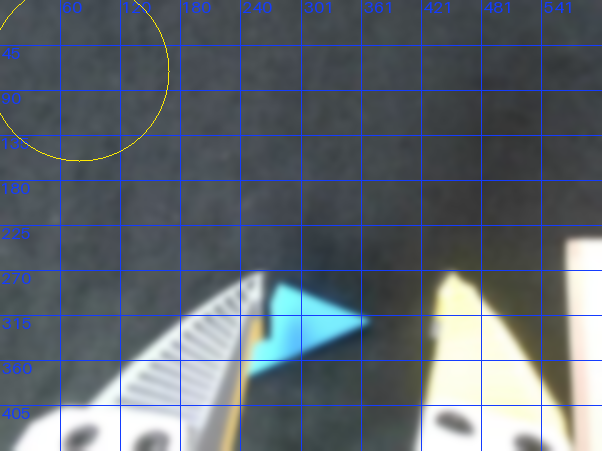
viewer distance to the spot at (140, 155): 15 cm
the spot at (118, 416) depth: 7 cm
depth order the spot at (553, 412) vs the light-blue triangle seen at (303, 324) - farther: The light-blue triangle seen at (303, 324)
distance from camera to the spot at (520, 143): 16 cm
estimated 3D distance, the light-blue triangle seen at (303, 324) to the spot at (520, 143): 11 cm
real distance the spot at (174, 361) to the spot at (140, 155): 9 cm
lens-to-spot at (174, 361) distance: 9 cm
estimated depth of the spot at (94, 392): 15 cm
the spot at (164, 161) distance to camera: 16 cm
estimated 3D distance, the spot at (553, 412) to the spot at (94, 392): 14 cm
